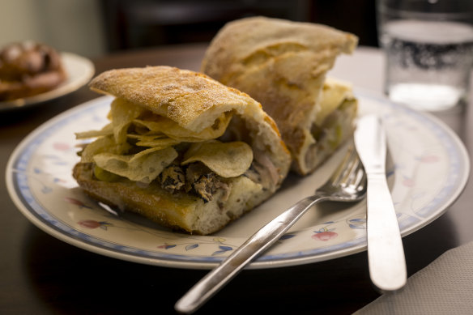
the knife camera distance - 16.3 inches
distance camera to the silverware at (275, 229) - 15.6 inches
